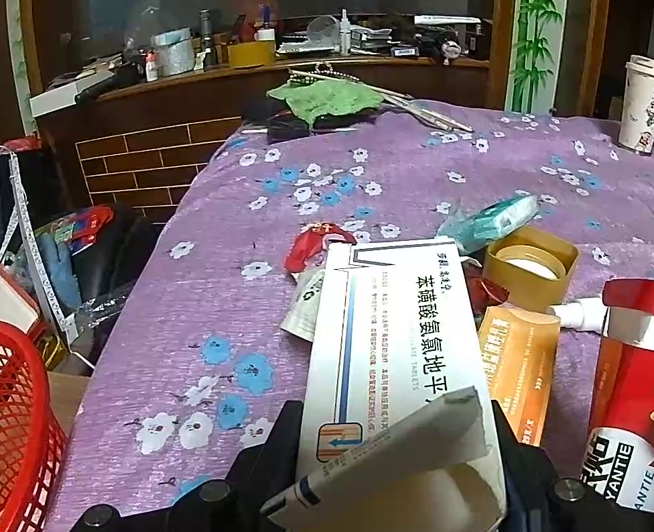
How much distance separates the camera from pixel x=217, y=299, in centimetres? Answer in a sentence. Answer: Pixel x=217, y=299 sits 28.6 cm from the camera.
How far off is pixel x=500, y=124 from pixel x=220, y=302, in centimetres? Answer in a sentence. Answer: Pixel x=500, y=124 lies at a distance from pixel x=220, y=302 of about 59.2 cm.
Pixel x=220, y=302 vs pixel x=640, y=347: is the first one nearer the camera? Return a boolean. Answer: False
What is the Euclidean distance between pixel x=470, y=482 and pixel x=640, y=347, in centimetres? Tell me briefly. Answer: Straight-line distance, pixel x=470, y=482 to pixel x=640, y=347: 8.7 cm.
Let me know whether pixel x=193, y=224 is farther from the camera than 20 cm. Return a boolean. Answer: True
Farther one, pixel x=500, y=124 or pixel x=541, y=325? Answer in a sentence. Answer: Of pixel x=500, y=124 and pixel x=541, y=325, the more distant from the viewpoint is pixel x=500, y=124.
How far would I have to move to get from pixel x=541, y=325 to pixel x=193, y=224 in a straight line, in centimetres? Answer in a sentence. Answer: Pixel x=541, y=325 and pixel x=193, y=224 are 31.2 cm apart.
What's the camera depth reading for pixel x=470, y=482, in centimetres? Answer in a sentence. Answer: Looking through the camera, pixel x=470, y=482 is about 7.6 cm away.
